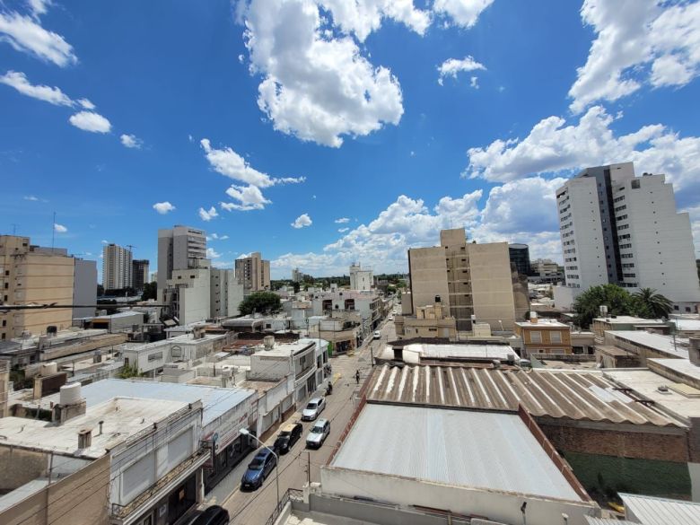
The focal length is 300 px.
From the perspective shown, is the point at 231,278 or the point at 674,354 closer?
the point at 674,354

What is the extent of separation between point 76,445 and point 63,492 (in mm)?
2096

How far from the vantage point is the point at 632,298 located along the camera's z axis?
4625 cm

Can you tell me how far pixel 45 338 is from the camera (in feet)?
112

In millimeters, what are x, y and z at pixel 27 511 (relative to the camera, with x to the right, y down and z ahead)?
(-8861, 6852, 8336)

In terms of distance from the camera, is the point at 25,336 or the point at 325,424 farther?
the point at 25,336

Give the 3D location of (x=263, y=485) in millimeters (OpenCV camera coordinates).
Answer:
(-4527, 11635, 15867)

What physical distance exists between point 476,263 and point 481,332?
1136cm

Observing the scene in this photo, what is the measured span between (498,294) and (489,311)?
8.94 feet

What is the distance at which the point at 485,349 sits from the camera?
24828mm

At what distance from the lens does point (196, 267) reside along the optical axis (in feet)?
243

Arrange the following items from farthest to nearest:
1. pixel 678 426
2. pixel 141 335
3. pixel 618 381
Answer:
pixel 141 335
pixel 618 381
pixel 678 426

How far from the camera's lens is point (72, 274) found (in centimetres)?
5219

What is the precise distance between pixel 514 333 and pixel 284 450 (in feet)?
101

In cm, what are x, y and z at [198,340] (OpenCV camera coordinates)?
(-1647, 851, 3306)

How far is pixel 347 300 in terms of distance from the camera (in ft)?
204

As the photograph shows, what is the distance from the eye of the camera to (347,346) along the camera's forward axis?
47.1 metres

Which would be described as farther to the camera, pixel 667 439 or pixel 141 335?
pixel 141 335

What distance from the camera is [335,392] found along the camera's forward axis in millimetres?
30031

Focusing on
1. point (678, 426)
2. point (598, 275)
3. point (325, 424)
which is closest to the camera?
point (678, 426)

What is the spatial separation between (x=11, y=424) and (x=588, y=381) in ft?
90.7

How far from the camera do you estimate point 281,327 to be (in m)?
47.2

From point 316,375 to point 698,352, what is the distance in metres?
26.8
